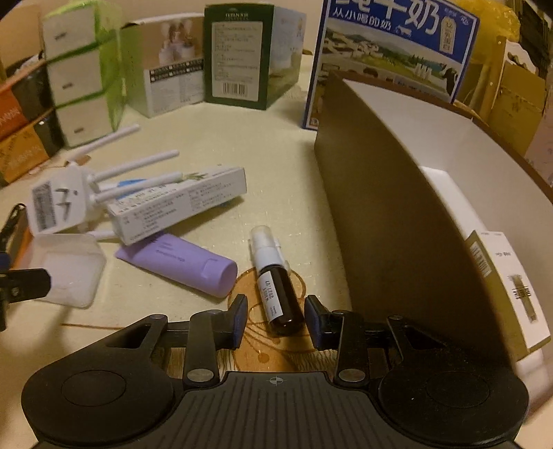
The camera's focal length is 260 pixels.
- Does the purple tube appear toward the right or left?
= left
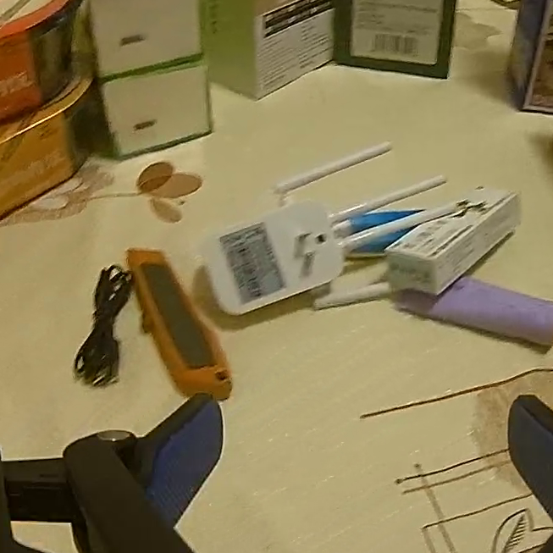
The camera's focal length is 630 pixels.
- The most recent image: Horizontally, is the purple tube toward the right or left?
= right
